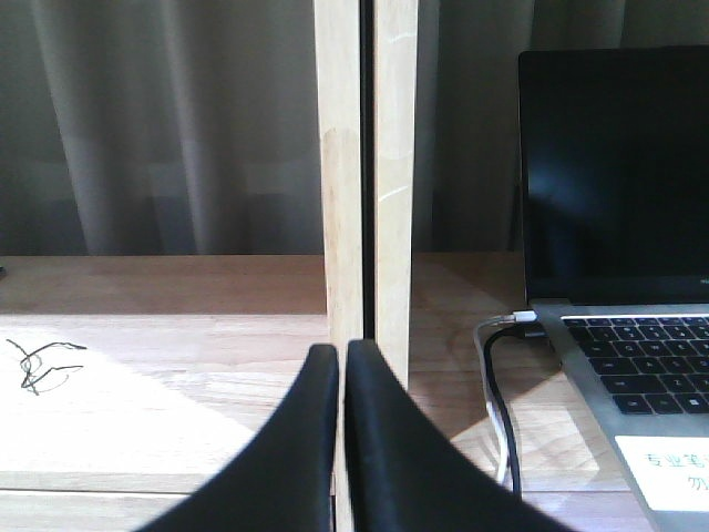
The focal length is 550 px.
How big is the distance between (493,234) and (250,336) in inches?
13.34

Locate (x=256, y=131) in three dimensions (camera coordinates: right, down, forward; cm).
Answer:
(-9.5, -12.8, 63.0)

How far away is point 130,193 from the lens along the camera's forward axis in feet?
2.160

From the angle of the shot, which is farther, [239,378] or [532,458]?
[239,378]

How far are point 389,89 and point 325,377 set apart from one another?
16.7 cm

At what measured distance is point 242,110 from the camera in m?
0.620

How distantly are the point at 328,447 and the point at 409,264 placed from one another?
0.649ft

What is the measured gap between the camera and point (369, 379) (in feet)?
0.321

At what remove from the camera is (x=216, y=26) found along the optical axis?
1.915ft

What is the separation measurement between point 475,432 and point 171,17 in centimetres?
49.2

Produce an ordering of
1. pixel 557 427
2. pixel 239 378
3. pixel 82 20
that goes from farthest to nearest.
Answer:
pixel 82 20 → pixel 239 378 → pixel 557 427

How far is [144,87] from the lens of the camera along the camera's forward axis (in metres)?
0.612

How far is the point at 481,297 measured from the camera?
50.6cm

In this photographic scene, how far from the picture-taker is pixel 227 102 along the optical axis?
2.021 feet

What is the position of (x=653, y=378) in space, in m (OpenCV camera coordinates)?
(0.211, 0.091, 0.372)

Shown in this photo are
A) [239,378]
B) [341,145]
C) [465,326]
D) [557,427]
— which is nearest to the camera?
[341,145]

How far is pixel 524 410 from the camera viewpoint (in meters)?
0.367

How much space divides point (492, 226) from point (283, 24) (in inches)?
12.97

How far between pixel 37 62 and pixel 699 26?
2.325 ft

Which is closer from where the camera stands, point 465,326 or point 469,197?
point 465,326

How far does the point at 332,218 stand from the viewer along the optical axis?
0.258 meters

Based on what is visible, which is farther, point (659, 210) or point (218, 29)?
point (218, 29)

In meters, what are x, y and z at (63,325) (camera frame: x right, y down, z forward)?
(-0.239, 0.071, 0.480)
